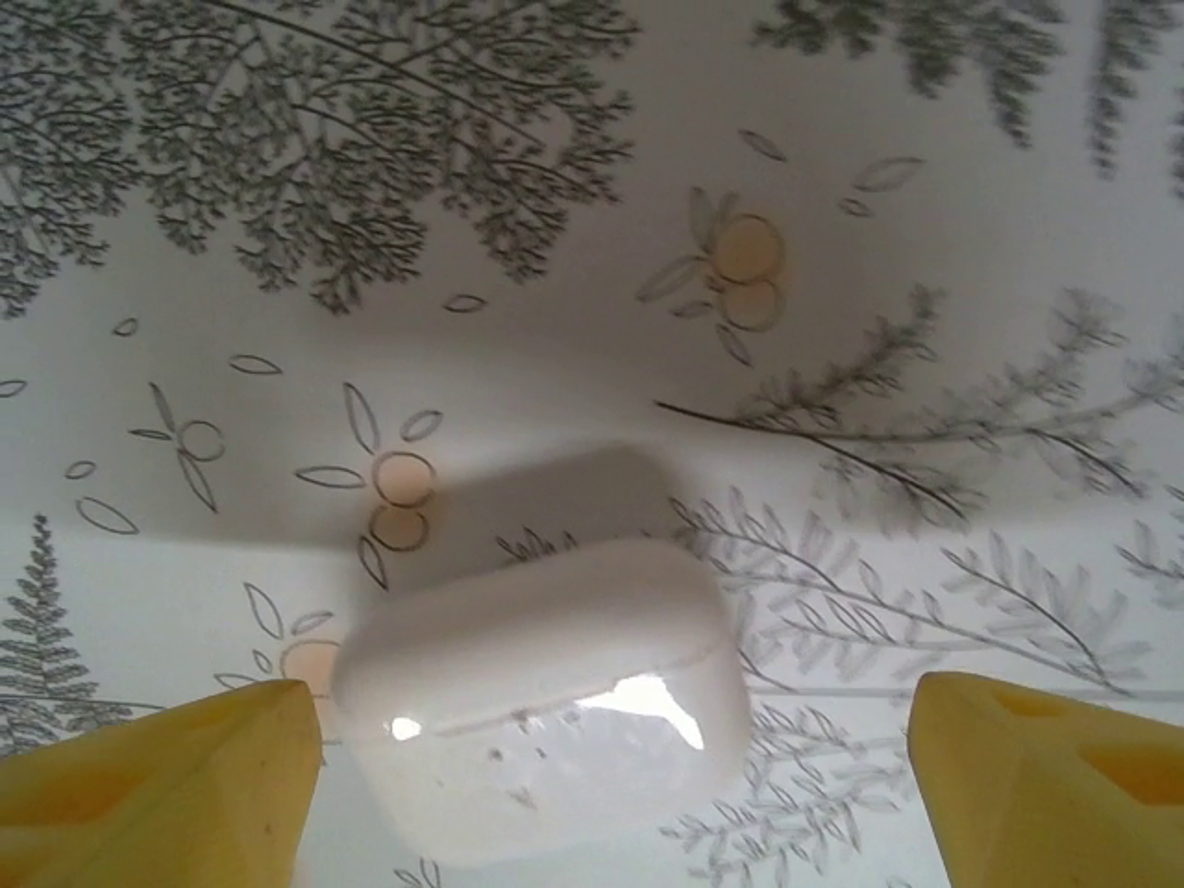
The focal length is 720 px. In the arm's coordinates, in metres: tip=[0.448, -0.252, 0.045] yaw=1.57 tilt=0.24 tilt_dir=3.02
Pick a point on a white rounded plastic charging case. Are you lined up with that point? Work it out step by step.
White rounded plastic charging case: at (544, 703)
Going straight down, the gripper lands at: (611, 693)
Error right in the image ≈ -0.009 m
Error up in the image ≈ -0.001 m
Image right, in the arm's axes = (cos(yaw), sin(yaw)) = (cos(1.57), sin(1.57)) = (0.001, 1.000)
Image up, in the arm's axes = (-sin(yaw), cos(yaw)) = (-1.000, 0.001)
Move = error right × image right + error up × image up = -0.009 × (0.001, 1.000) + (-0.001) × (-1.000, 0.001) = (0.001, -0.009) m
Target = tip + move = (0.448, -0.252) + (0.001, -0.009) = (0.449, -0.261) m
Length of the move = √(0.001² + (-0.009)²) = 0.009 m
Lined up (within 0.02 m)? 0.009 < 0.02, so yes
